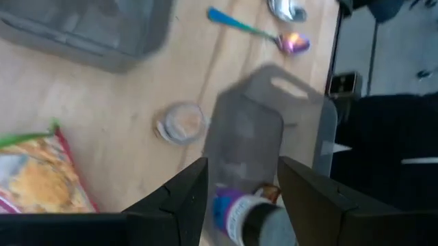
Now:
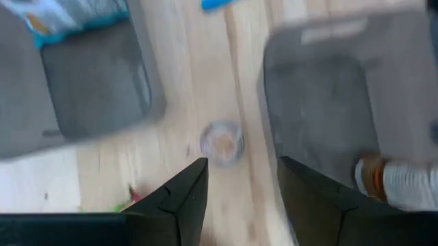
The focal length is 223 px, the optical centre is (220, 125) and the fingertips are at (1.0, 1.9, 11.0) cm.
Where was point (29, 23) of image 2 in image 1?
out of view
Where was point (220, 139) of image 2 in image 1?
[192, 115]
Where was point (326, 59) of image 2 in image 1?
[266, 106]
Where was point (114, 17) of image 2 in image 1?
out of view
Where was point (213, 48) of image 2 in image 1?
[199, 47]
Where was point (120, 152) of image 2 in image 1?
[58, 81]
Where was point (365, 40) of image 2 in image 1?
[295, 107]
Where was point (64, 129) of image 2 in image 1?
out of view
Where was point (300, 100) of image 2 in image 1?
[241, 124]
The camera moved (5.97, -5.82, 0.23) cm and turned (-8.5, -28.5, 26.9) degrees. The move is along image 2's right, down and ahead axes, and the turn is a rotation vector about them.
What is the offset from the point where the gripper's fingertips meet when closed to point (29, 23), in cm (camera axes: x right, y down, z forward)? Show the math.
Same point in image 1: out of view, so can't triangulate
Estimated depth ≈ 21.7 cm
Right of the camera ≈ -18.9 cm
Down from the camera ≈ -10.1 cm
Offset = (right, down, depth) - fingertips = (-18.9, -10.1, 21.7) - (1.0, 1.9, 11.0) = (-19.9, -12.0, 10.7) cm
Between the fingers? no
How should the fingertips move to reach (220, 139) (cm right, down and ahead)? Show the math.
Same point in image 1: (192, 115)
Lens distortion: small
Corrected for the turn = (192, 115) rotated by (8.5, 28.5, -26.9) degrees = (293, 68)
Parallax in x = 293 - 220 = 73 px
Pixels from centre = 293 - 220 = 73 px
Depth = (focal length · move right - pixels from centre · move ahead) / parallax = (223 · 5.97 - 73 · 0.23) / 73 = (1331.31 - 16.79) / 73 = 1314.52 / 73 = 18.0 cm
Right of the camera = (x - centre x) · depth / focal length = (220 - 220) · 18.0 / 223 = 0.0 cm
Down from the camera = (y - centre y) · depth / focal length = (139 - 125) · 18.0 / 223 = 1.1 cm
Offset = (right, down, depth) - fingertips = (0.0, 1.1, 18.0) - (1.0, 1.9, 11.0) = (-1.0, -0.8, 7.0) cm
Between the fingers? no
